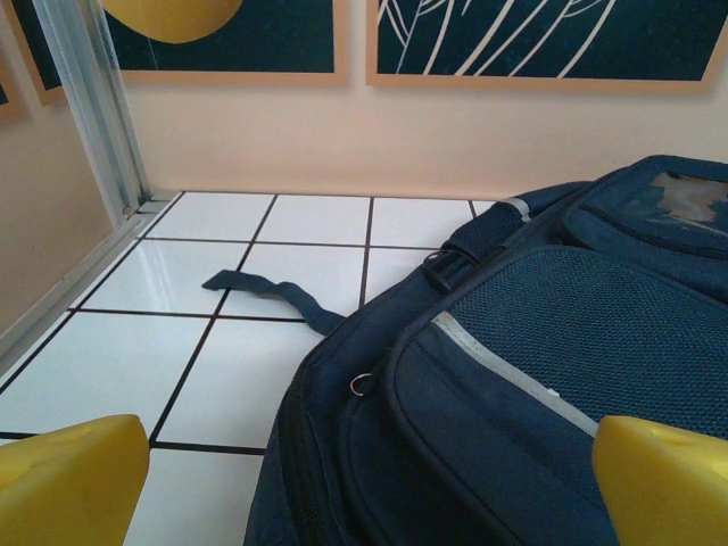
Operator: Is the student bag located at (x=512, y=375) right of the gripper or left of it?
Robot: right
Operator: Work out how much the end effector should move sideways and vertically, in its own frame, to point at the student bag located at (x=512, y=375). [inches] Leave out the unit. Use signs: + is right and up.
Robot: (2.3, -1.7)
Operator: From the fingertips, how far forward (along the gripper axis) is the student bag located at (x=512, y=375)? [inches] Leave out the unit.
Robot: 2.9
